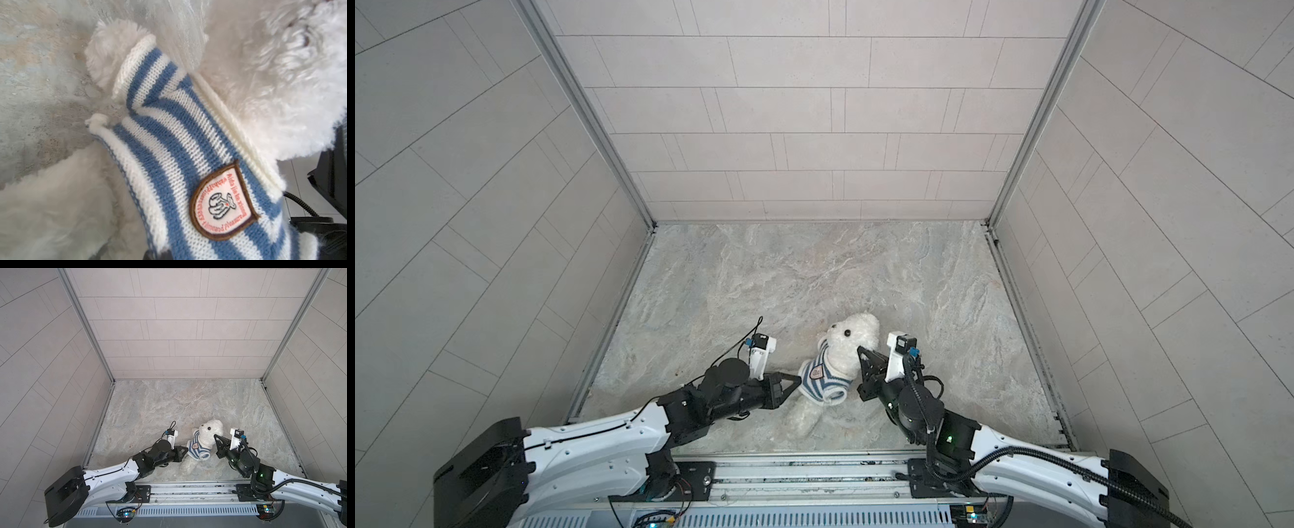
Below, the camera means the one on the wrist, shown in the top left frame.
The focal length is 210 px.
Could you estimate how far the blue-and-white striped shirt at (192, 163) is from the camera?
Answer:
Roughly 0.10 m.
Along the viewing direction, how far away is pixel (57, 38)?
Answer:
Roughly 0.18 m.
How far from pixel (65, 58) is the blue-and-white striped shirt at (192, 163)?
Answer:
Roughly 0.15 m.
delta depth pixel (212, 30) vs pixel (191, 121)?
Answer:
Roughly 0.03 m.
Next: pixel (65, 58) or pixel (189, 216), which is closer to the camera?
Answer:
Pixel (189, 216).
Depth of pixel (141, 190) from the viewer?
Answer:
Roughly 0.09 m.
